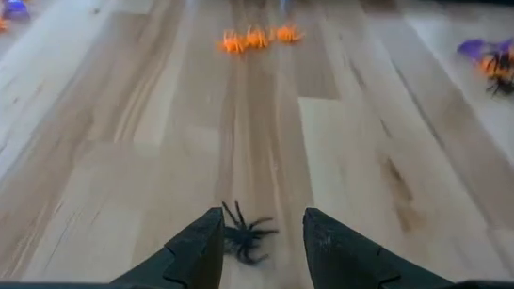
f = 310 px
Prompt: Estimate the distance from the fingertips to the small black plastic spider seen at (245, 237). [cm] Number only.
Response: 3.9

